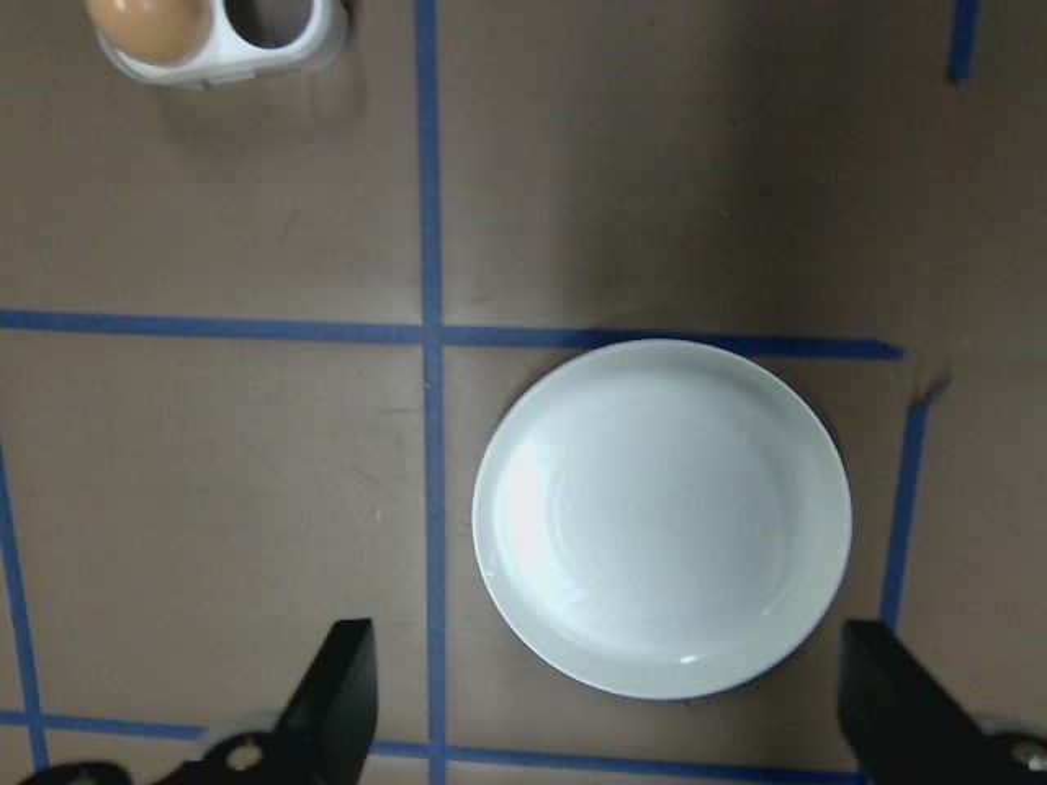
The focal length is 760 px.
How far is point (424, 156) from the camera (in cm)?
34.3
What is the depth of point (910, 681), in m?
0.116
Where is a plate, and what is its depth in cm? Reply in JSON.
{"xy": [663, 497], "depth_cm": 36.5}
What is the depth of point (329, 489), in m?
0.379
